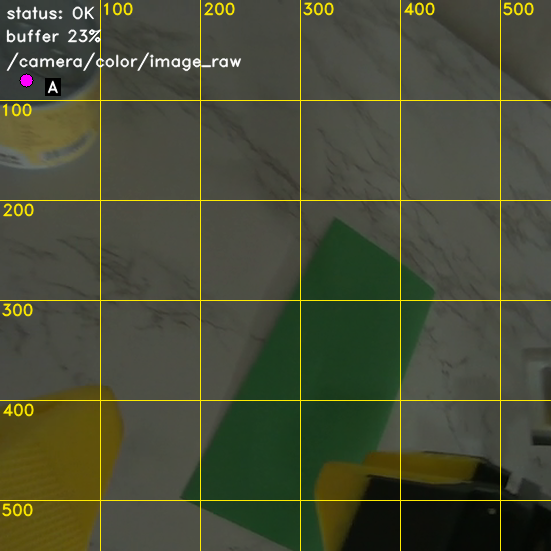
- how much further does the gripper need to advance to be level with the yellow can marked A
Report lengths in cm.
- 13.6 cm.
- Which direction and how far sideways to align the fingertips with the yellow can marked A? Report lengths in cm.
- 13.8 cm to the left.
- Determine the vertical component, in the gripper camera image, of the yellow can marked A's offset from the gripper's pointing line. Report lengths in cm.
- 5.1 cm up.
